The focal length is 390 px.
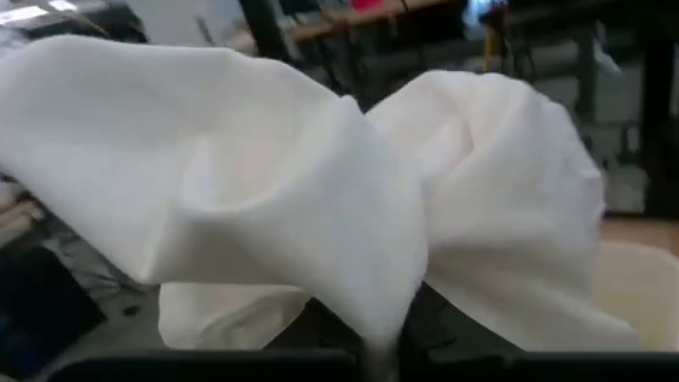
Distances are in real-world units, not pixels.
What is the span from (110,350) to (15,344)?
476 millimetres

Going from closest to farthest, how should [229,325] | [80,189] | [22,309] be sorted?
[80,189] < [229,325] < [22,309]

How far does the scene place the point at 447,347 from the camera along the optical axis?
0.058m

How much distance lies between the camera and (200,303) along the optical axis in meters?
0.117

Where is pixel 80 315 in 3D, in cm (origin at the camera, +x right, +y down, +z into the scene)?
(-147.5, 70.4, 215.1)

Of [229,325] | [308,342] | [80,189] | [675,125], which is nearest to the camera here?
[308,342]

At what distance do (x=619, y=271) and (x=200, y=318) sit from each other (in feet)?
1.973

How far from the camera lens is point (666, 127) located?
55.6cm

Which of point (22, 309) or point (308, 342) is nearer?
point (308, 342)

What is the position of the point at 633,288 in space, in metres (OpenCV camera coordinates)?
(0.383, 0.127, 0.504)

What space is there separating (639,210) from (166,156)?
0.749m

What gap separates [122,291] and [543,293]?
286.1 cm

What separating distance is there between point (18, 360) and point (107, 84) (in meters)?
2.621

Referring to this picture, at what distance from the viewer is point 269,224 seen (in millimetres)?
75

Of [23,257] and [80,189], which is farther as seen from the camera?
[23,257]

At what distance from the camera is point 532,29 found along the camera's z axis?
89.6 cm

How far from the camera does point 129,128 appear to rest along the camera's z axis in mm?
88

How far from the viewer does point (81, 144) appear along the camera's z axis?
0.084 metres

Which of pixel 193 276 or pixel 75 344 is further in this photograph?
pixel 75 344

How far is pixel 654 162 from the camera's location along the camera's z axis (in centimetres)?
59.9

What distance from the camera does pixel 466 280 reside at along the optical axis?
4.28 inches

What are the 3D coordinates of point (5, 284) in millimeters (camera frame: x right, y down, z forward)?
(-1688, 474, 1909)

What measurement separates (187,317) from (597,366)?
0.112 metres
